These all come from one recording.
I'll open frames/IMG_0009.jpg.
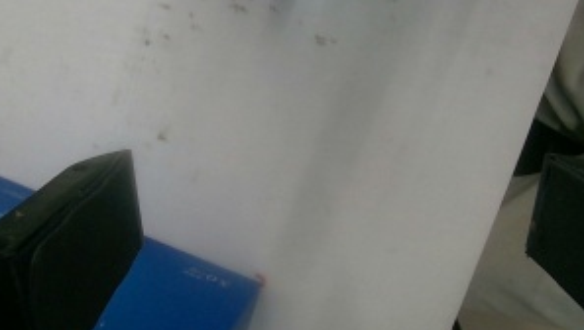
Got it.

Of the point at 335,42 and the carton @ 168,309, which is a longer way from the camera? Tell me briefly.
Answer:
The point at 335,42, by depth.
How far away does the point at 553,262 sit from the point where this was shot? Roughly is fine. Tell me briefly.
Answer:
It's roughly 9 cm from the lens.
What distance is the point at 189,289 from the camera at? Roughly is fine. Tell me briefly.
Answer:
About 28 cm.
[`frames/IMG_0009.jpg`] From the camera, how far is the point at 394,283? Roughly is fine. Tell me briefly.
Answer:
Close to 32 cm.
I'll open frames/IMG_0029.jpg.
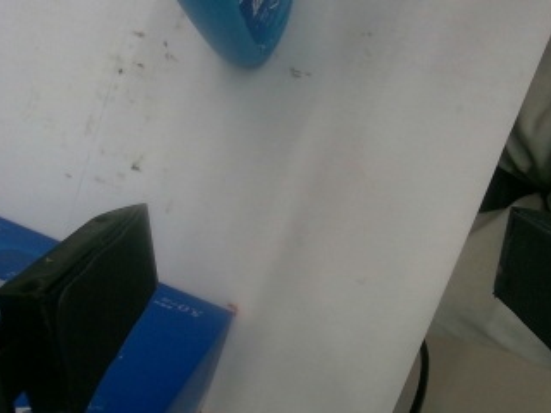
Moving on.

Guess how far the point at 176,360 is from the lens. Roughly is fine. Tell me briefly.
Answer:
The point at 176,360 sits about 21 cm away.
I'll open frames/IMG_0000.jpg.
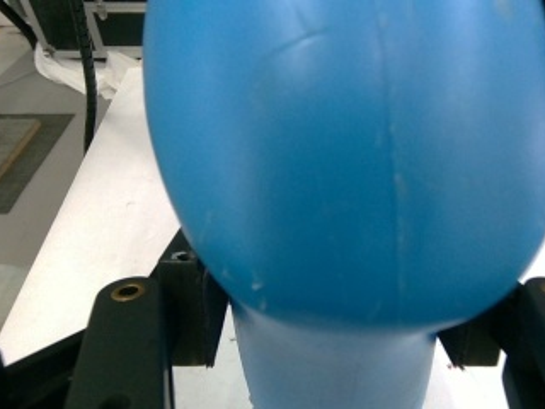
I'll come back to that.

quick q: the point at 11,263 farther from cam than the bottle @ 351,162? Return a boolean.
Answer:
true
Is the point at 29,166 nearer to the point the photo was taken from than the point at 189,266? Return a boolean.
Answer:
false
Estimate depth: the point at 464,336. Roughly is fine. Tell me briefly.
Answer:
Looks like 7 cm.
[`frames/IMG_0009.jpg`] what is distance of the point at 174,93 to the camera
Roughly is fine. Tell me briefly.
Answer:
Roughly 33 cm from the viewpoint.
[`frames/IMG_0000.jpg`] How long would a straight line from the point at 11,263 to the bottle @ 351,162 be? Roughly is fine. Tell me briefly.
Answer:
The distance is about 134 cm.
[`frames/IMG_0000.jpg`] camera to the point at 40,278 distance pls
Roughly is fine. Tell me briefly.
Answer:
28 cm.
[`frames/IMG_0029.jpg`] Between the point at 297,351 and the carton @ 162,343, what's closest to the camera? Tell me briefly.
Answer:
The closer one is the carton @ 162,343.
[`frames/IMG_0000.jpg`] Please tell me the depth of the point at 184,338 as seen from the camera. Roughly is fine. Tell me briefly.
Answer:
The point at 184,338 sits about 8 cm away.
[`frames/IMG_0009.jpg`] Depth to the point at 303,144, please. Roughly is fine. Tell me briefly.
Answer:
Its depth is about 32 cm.
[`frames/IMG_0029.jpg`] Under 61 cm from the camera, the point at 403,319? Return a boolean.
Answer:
true
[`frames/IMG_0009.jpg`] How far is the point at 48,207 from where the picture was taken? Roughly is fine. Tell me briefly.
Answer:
Somewhere near 7 cm.
